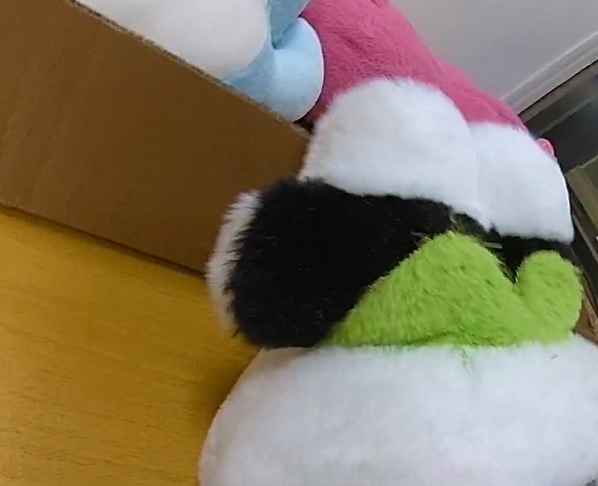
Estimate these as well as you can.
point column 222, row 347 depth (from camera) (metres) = 0.202
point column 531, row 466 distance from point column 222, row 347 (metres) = 0.148
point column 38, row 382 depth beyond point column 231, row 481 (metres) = 0.056
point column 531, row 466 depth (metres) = 0.080
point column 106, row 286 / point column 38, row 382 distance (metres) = 0.052
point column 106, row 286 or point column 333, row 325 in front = point column 333, row 325
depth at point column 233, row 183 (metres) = 0.170
